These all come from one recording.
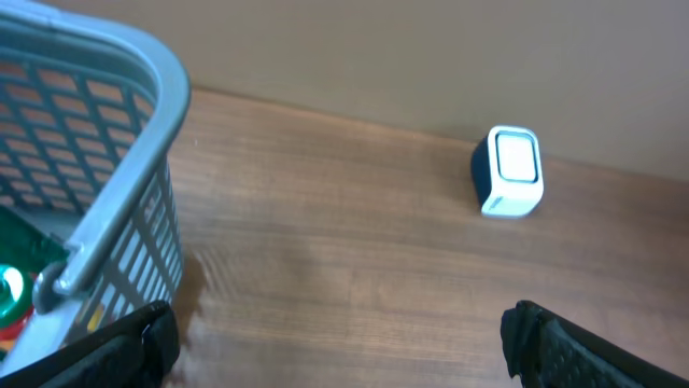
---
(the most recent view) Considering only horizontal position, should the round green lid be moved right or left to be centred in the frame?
Right
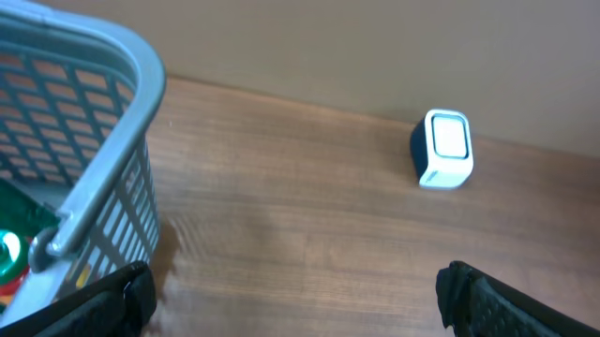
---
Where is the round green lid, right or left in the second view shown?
Left
